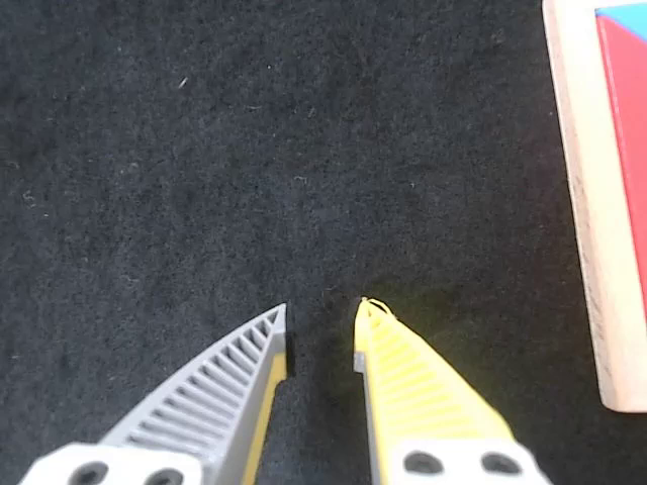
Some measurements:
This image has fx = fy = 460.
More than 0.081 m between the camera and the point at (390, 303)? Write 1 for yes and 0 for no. 1
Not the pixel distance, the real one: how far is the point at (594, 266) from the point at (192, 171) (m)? 0.118 m
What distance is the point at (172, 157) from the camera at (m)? 0.146 m
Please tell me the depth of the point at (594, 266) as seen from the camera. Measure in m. 0.121 m
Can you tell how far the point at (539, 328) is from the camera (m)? 0.128 m
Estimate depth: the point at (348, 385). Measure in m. 0.132 m
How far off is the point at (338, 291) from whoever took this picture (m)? 0.135 m
